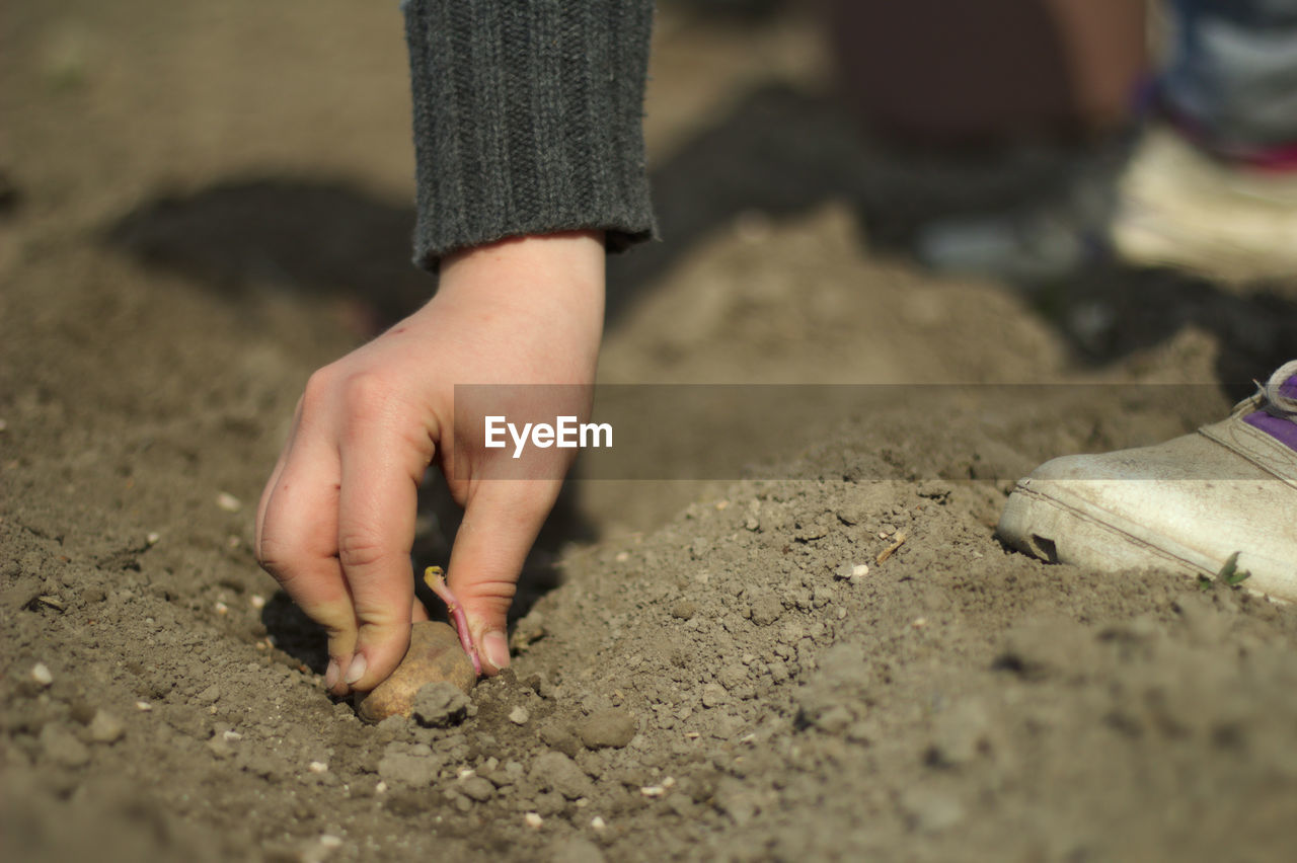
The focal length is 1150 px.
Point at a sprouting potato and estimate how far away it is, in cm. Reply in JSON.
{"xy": [417, 673], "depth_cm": 34.9}
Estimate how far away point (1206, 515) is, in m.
0.34
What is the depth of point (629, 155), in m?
0.39
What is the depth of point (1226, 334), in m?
0.48
